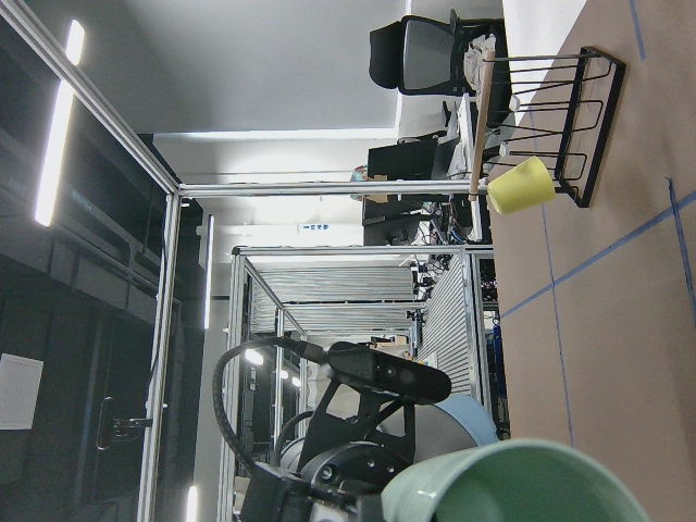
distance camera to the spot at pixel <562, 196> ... 920 mm
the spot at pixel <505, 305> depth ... 1317 mm
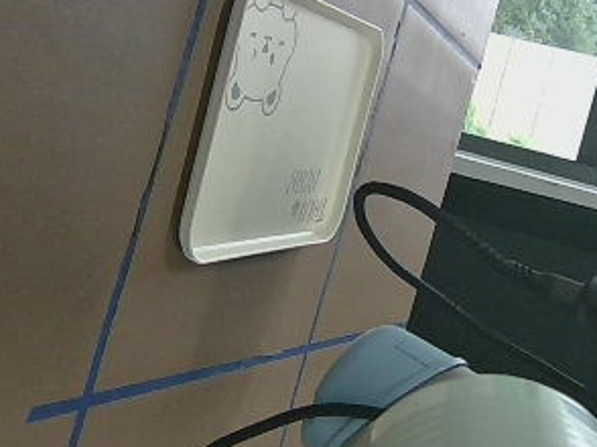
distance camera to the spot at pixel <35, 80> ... 521 mm
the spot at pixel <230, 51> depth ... 687 mm
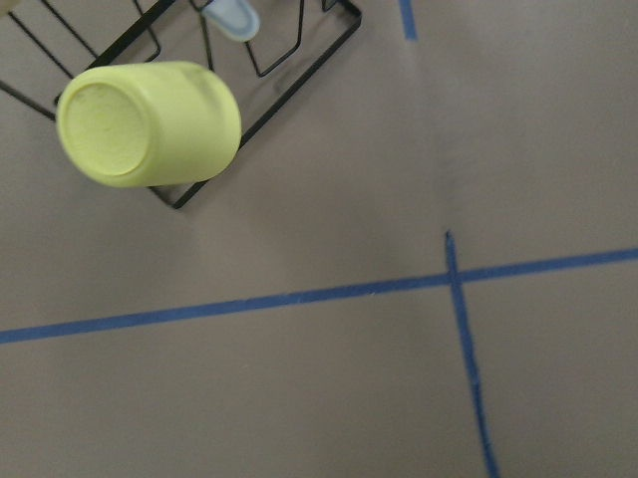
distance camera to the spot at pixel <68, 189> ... 370 mm
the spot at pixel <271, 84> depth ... 383 mm
